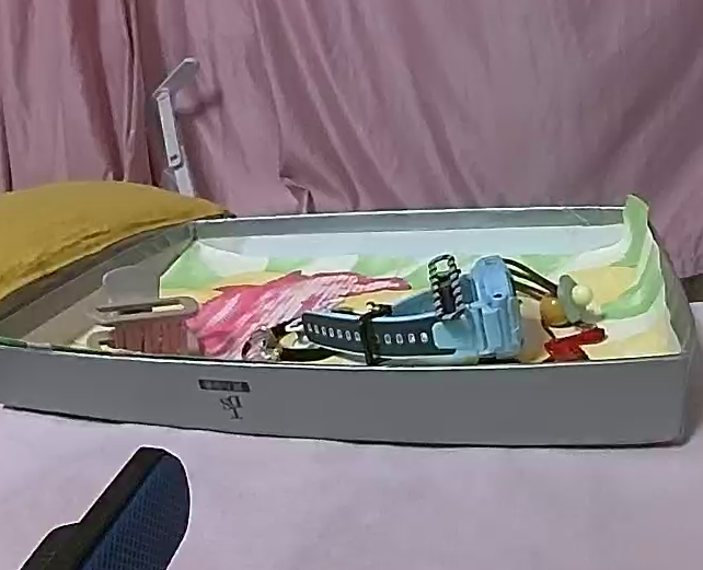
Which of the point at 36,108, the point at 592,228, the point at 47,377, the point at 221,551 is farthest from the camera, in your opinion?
the point at 36,108

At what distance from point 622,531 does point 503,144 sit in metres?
1.201

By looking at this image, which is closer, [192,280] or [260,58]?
[192,280]

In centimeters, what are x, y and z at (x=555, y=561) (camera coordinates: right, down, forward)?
(6.0, 8.6, 18.8)

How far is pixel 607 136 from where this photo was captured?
1.241 metres

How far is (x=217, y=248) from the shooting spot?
0.531 metres

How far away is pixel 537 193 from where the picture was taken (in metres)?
1.326

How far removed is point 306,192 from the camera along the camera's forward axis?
1.526 meters

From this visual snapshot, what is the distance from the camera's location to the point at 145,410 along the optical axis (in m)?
0.292

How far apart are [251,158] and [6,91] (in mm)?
817

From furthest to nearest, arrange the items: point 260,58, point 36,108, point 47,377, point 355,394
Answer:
point 36,108 → point 260,58 → point 47,377 → point 355,394

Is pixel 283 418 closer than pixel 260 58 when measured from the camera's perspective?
Yes

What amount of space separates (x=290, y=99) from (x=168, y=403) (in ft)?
4.113

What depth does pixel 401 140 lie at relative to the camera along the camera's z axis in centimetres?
141.1

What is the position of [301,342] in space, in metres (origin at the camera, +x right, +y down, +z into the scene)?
(-0.027, 0.031, 0.358)

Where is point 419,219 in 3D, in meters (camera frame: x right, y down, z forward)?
(0.049, -0.048, 0.486)

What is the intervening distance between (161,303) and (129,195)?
2.119 ft

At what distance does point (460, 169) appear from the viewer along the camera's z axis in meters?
1.374

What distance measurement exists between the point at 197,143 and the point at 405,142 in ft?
1.645

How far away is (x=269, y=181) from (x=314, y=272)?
109.6 cm

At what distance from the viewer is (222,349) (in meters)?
0.368

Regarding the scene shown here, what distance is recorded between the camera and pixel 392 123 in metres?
1.405

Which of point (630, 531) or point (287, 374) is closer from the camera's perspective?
point (630, 531)
